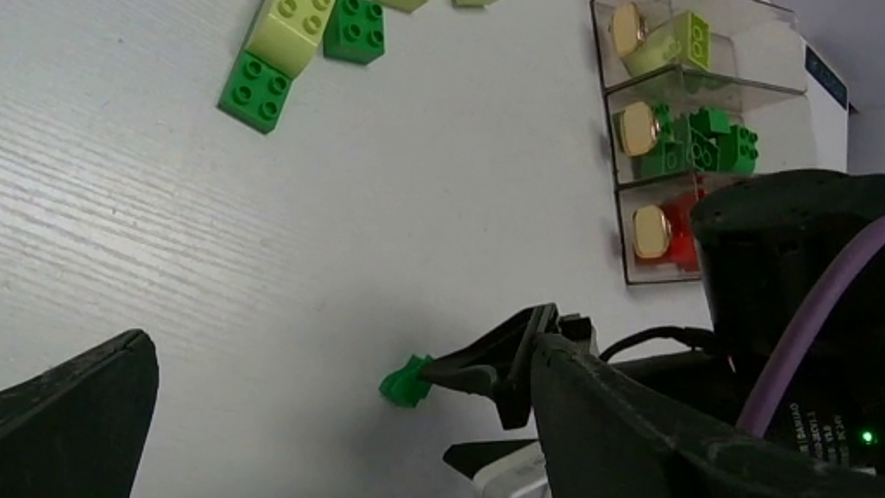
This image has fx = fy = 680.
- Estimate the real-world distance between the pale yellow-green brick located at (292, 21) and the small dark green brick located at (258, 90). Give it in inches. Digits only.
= 1.6
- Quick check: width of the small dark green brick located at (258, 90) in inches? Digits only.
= 1.2
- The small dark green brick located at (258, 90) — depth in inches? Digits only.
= 14.3
